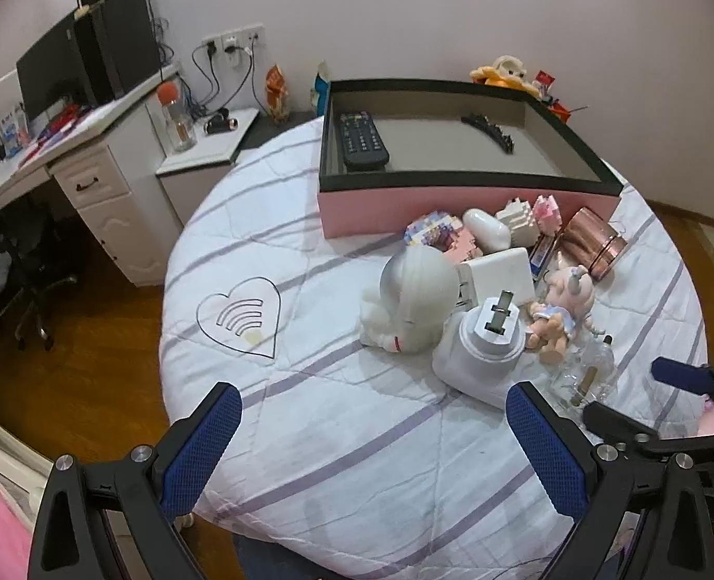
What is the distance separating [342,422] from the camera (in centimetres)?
17.1

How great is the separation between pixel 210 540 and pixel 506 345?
39.74 inches

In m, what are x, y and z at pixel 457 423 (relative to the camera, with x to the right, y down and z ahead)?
(0.057, 0.077, 0.168)

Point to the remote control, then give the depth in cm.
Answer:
(360, 139), 31.4 cm

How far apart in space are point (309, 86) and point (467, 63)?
23.97 inches

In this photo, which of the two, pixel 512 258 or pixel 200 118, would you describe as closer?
pixel 512 258

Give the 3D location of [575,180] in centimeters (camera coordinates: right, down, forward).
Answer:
(18.4, -9.3, 21.4)

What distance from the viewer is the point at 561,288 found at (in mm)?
190

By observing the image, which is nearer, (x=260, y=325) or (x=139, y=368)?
(x=260, y=325)

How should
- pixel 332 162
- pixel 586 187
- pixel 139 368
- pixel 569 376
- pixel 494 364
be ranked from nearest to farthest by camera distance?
1. pixel 494 364
2. pixel 569 376
3. pixel 586 187
4. pixel 332 162
5. pixel 139 368

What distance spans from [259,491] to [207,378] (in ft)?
0.27

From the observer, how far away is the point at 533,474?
143mm

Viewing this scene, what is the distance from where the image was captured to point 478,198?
0.752 feet

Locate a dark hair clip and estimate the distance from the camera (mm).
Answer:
(488, 132), 352 mm

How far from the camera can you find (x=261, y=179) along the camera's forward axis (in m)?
0.31

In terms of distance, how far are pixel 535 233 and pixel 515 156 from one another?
0.16 meters

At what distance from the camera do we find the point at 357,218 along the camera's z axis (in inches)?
9.61

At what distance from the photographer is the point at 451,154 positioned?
0.32 metres

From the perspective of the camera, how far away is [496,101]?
0.36m
